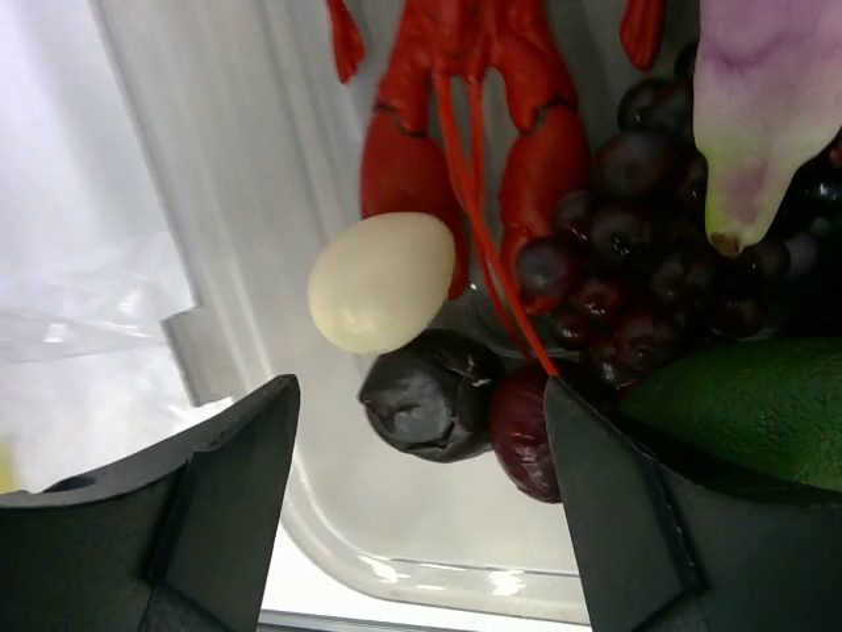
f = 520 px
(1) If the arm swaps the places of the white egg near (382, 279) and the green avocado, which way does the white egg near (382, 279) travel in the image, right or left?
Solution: right
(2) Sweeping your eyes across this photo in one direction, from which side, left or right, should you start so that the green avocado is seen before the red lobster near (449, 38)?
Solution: right
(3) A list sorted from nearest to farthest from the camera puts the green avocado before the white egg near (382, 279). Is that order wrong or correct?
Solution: correct
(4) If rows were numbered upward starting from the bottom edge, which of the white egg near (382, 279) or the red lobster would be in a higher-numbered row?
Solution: the red lobster
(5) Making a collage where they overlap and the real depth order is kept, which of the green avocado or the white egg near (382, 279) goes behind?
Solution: the white egg
